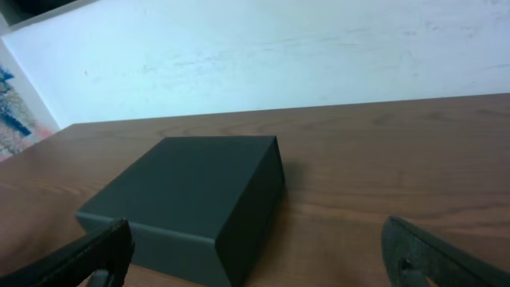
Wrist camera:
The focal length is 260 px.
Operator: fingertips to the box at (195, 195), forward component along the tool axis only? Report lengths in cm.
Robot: 16.0 cm in the pointing direction.
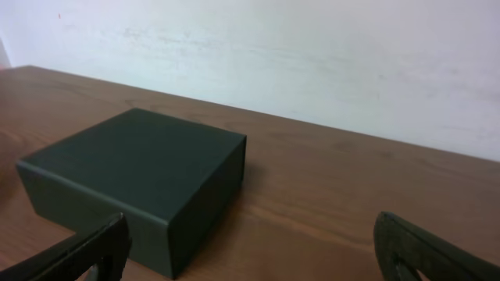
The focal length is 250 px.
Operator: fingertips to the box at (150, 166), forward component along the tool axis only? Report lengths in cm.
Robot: 17.1 cm in the pointing direction.
